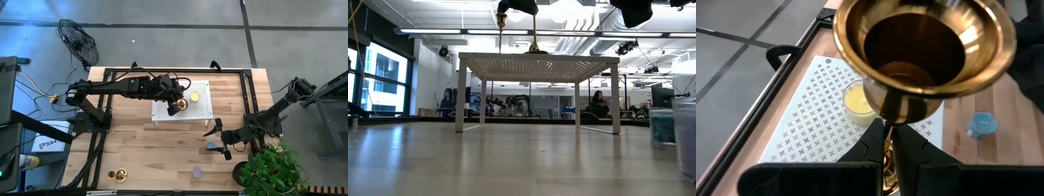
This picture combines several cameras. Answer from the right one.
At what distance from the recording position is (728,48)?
5.800ft

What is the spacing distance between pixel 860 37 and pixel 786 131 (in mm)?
212

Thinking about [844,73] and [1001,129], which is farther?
[1001,129]

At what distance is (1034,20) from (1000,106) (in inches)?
10.05

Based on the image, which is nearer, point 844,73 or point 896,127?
point 896,127

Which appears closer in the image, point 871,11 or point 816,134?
point 871,11

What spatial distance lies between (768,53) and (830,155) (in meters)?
0.410

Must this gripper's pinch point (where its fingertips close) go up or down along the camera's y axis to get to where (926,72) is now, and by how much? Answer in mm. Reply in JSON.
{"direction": "up", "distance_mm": 34}

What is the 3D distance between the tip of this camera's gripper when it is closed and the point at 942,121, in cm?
16.4

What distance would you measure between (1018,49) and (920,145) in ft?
0.730

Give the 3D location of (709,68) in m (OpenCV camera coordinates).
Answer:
(-1.511, -0.292, 1.630)

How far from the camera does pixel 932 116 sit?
0.814ft

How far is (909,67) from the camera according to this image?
9.8 centimetres

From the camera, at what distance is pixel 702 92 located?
58.61 inches

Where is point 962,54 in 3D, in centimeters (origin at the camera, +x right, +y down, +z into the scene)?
(4.2, -2.0, 8.0)

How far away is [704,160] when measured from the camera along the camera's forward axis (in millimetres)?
1202

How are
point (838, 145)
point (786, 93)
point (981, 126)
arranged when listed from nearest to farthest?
1. point (838, 145)
2. point (981, 126)
3. point (786, 93)

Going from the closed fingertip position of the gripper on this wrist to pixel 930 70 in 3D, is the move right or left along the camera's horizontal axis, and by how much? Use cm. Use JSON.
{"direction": "right", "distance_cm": 2.2}

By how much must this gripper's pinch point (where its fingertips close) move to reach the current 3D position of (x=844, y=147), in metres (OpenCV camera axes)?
(-0.045, 0.043, 0.121)

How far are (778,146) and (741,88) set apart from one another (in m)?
1.632

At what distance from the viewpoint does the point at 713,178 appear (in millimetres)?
345

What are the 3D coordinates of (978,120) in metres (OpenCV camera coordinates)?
(0.227, 0.044, 0.370)

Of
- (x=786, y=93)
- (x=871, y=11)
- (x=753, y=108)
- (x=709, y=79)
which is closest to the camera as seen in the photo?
(x=871, y=11)

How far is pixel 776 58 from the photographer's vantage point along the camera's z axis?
507 mm

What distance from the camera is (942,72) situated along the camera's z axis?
3.48 inches

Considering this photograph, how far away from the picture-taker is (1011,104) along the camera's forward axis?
0.429 meters

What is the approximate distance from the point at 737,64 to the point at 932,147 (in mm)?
2077
